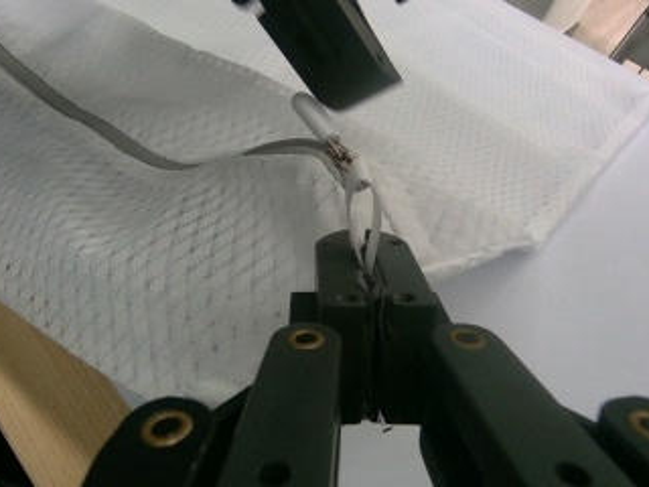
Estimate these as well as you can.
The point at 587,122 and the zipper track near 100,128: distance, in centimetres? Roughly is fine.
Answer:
Looks like 33 cm.
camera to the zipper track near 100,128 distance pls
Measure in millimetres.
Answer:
I'd estimate 201 mm.
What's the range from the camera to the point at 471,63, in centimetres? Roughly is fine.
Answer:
Approximately 35 cm.
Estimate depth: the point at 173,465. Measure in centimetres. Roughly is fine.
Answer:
I'd say 5 cm.
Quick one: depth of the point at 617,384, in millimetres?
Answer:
Maybe 195 mm.
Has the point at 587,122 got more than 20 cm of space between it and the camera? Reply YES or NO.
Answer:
YES.
